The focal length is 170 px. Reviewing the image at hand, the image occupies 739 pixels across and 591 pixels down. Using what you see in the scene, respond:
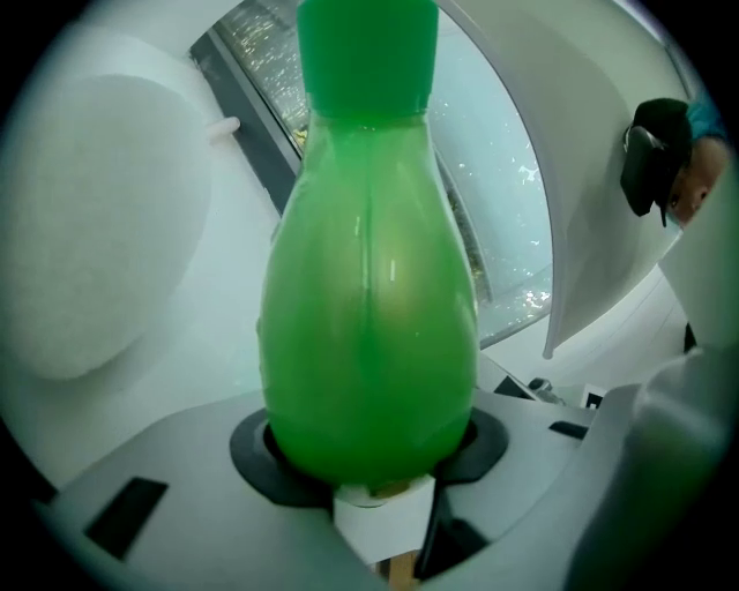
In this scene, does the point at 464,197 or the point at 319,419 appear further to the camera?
the point at 464,197

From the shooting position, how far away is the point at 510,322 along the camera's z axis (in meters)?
0.503

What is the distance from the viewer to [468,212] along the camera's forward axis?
0.422 metres

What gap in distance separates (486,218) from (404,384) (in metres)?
0.549

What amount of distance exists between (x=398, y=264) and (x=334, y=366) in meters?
0.038

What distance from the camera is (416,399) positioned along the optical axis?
53 mm

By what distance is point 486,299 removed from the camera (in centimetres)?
49.9

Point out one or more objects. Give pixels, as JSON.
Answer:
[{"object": "cleaner bottle", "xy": [370, 301]}]

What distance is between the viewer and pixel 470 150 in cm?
34.6

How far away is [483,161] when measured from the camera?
35.2cm

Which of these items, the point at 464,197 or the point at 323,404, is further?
the point at 464,197

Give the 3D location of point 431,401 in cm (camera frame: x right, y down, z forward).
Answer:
(2.2, 3.8, 5.4)

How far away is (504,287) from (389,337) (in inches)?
23.90

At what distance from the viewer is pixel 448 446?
0.189ft

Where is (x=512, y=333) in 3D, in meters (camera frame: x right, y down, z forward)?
(0.481, 0.129, 0.483)

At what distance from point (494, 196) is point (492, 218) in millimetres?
64

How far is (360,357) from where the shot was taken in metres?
0.053
